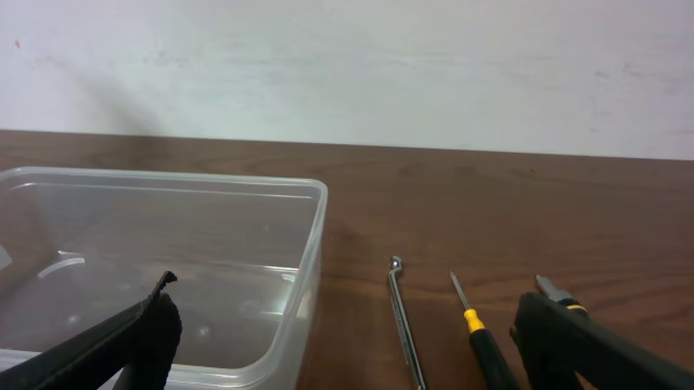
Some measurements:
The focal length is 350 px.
[request] If the fat black-and-yellow screwdriver seen at (495, 368) stays put, which way does the container seen at (102, 228) go to reach it, right or left?
[reply] Right
[request] The fat black-and-yellow screwdriver seen at (495, 368) won't move. To reach it, does the container seen at (102, 228) go up or down in the image?
[reply] Down
[request] Moving 15 inches along the pointing direction, do the gripper's fingertips undershoot the container seen at (102, 228)? Reply YES or NO.
[reply] NO
